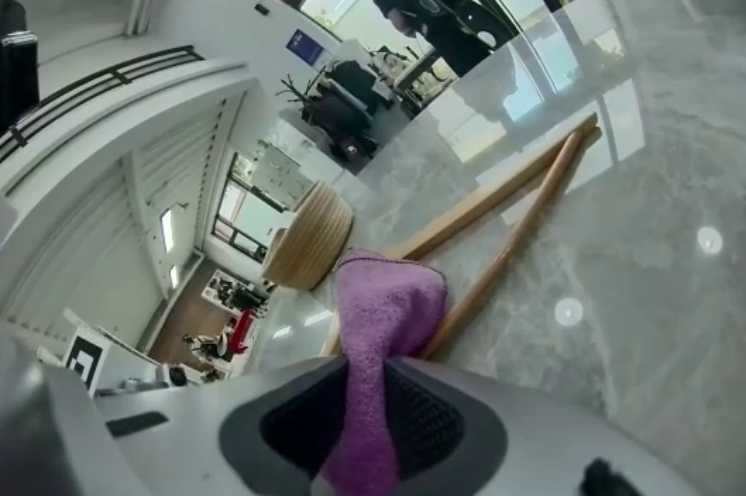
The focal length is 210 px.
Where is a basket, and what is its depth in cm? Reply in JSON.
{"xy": [303, 251], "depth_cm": 31.9}
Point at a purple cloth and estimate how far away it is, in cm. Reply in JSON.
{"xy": [388, 300], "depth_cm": 10.6}
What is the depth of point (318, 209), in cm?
33.3
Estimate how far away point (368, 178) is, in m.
0.490
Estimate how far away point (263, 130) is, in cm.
291.2
